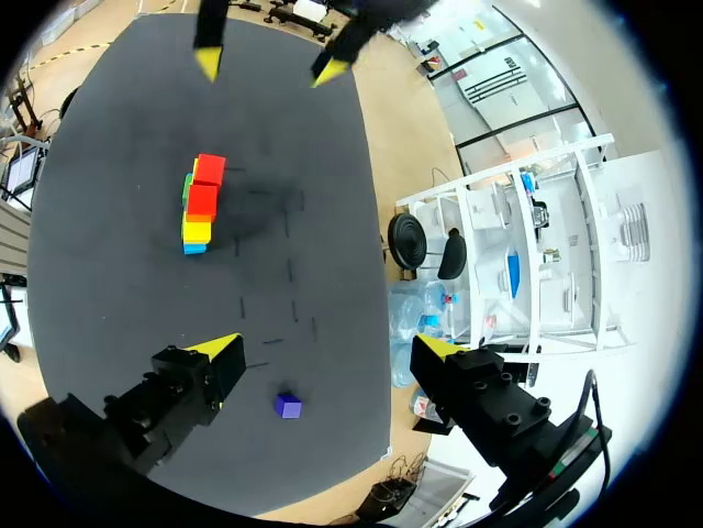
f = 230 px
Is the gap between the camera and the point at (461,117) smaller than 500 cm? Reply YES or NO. YES
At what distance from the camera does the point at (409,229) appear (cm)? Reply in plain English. Measured from the camera, the point at (409,229) is 121 cm away.
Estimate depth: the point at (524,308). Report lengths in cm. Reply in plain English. The point at (524,308) has a depth from the camera of 123 cm.
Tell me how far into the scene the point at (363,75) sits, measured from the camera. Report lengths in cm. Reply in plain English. The point at (363,75) appears at a camera distance of 181 cm.
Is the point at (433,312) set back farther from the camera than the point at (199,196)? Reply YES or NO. YES
